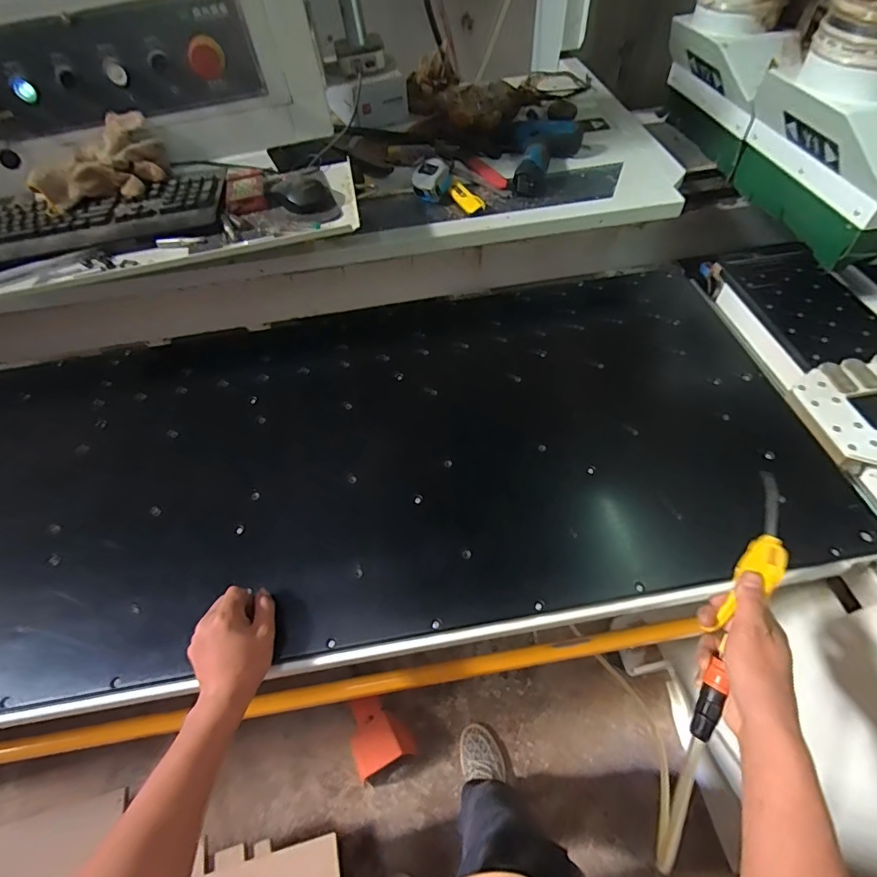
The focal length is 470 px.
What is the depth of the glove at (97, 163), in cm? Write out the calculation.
Edges: (49, 208), (154, 134)
Actual size ≈ 17.9 cm
Size in the image = √((154 - 49)² + (208 - 134)²) = 128 px
Distance from the camera = focal length · actual size / size in the image = 470 · 17.9 / 128 = 65.7 cm
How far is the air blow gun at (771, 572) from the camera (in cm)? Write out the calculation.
Edges: (776, 481), (694, 739)
Actual size ≈ 27.6 cm
Size in the image = √((776 - 694)² + (739 - 481)²) = 271 px
Distance from the camera = focal length · actual size / size in the image = 470 · 27.6 / 271 = 47.9 cm
